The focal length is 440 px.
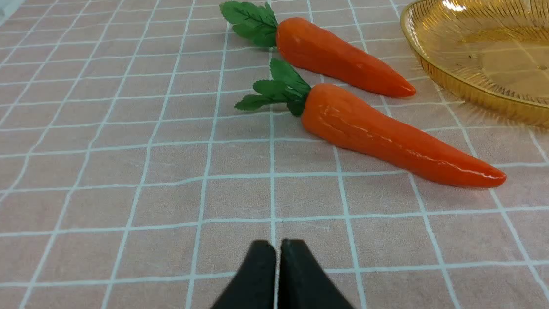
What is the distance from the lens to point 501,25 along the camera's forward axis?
45.2cm

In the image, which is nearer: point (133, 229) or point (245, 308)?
point (245, 308)

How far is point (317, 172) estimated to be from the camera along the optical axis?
0.316 metres

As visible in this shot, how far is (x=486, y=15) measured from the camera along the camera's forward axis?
17.96 inches

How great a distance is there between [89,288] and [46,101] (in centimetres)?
21.9

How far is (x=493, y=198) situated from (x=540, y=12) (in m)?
0.262

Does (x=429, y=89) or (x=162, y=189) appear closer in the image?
(x=162, y=189)

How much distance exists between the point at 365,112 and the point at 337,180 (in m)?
0.052

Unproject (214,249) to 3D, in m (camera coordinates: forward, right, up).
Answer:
(0.269, -0.037, -0.058)

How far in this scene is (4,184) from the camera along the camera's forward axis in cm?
32.2

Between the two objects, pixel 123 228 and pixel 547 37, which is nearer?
pixel 123 228

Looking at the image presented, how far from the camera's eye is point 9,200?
0.310 m

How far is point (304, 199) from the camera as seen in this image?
0.297m

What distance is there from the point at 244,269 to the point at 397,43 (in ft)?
1.321

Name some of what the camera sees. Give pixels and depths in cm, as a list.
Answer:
- amber plate [492,102]: 33.3 cm
- pink tablecloth [98,176]: 32.4 cm

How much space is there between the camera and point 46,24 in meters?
0.529

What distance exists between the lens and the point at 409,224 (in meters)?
0.277

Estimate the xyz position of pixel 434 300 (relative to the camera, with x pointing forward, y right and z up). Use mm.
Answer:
(237, 85, -78)
